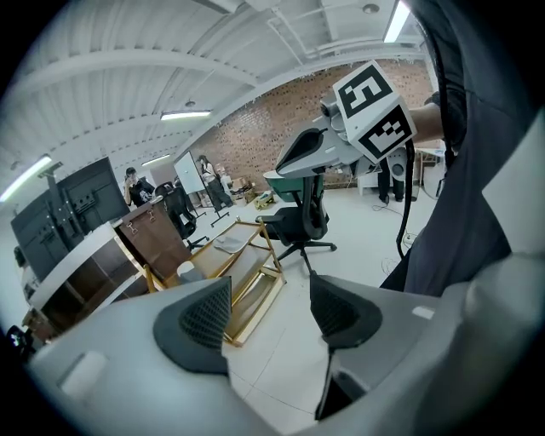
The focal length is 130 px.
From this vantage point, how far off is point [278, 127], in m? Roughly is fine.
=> Approximately 2.51 metres.
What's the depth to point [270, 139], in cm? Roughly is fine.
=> 273 centimetres from the camera.
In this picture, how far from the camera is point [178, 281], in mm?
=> It's roughly 547 millimetres from the lens.
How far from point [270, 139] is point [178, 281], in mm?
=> Roughly 3099 millimetres.
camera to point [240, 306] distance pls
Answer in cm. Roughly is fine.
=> Roughly 97 centimetres.
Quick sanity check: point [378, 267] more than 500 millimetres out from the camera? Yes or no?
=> yes
